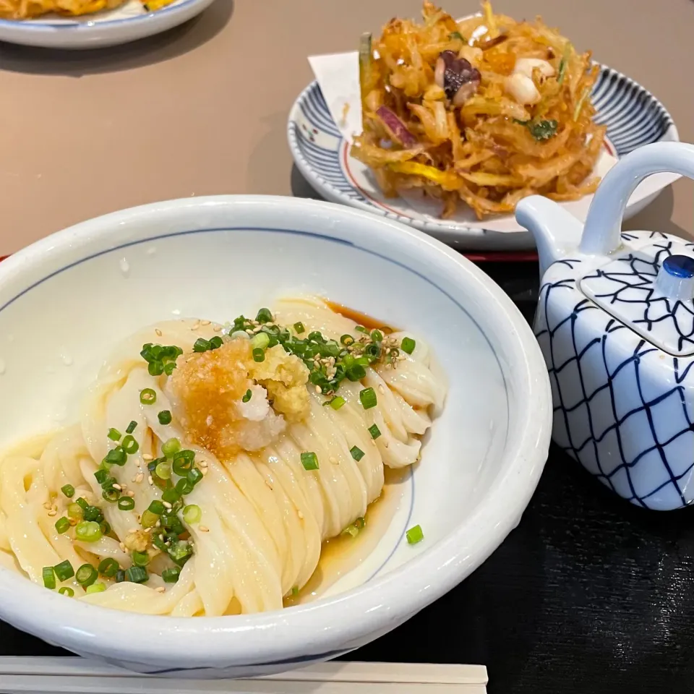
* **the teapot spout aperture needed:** 1.5 centimeters
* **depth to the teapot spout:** 33.7 centimeters
